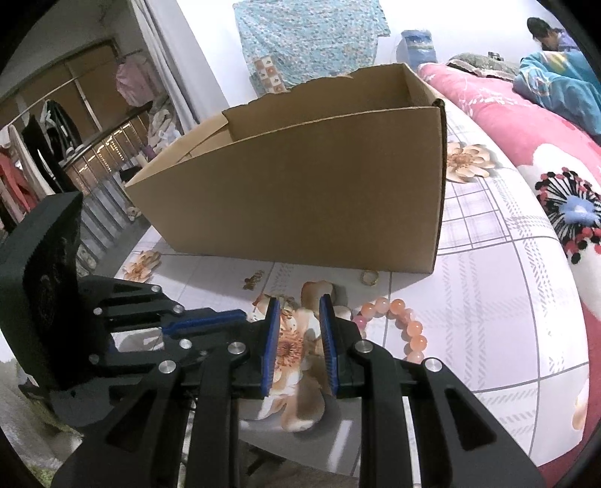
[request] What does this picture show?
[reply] A black gripper in front of a table holding a cardboard box and a few small items, in a room with a bed and hanging clothes.
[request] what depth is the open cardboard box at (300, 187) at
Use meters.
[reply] 0.122
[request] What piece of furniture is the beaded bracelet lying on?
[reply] A table with a patterned cover.
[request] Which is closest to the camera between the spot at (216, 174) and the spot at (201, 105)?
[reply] spot at (216, 174)
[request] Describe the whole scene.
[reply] A black gripper reaches over a table with a patterned, flowery cover, where an open brown cardboard box stands behind a beaded bracelet and a small ring. To the right is a bed with pink floral bedding and a blue blanket, with a person's dark-haired head visible at the far end. Clothes hang by a railing on the left, and a light blue patterned cloth hangs on the back wall.
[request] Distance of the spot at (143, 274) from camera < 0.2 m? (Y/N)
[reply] N.
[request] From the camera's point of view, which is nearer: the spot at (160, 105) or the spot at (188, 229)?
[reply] spot at (188, 229)
